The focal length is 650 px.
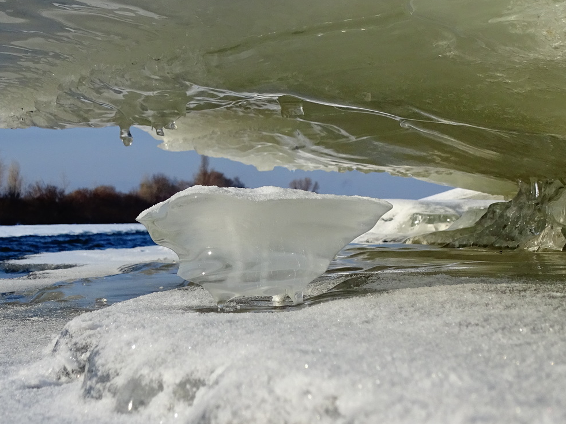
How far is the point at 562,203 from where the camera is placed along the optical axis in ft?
15.4

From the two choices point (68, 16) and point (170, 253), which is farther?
point (170, 253)

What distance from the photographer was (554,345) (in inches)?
50.0

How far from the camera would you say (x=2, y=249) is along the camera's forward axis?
9542 mm

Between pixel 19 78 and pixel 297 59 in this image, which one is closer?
pixel 297 59

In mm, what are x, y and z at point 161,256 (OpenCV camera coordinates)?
(-1224, 447, 6468)

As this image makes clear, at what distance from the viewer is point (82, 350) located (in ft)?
5.26

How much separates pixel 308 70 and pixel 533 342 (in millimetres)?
2034

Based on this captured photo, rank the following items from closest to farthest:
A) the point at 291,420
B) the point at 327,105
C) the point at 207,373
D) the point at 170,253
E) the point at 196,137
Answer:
the point at 291,420 < the point at 207,373 < the point at 327,105 < the point at 196,137 < the point at 170,253

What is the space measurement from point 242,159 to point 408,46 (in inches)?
119

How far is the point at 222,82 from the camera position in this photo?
3339 mm

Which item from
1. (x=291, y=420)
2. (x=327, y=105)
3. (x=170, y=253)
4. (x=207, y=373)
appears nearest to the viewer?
(x=291, y=420)

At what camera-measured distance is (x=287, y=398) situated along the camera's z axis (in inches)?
42.4

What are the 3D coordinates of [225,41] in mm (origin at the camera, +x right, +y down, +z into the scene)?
(-271, -804, 3000)

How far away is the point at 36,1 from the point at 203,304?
1552 millimetres

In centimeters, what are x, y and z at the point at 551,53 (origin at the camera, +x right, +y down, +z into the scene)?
(98, -59, 244)

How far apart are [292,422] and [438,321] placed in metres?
0.60

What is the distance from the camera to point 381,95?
3.27 m

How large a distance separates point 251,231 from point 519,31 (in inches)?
47.2

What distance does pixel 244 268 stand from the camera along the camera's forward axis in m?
2.14

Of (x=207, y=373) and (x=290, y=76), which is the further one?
(x=290, y=76)

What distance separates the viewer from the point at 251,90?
343 cm

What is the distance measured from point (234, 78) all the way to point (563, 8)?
1583 mm
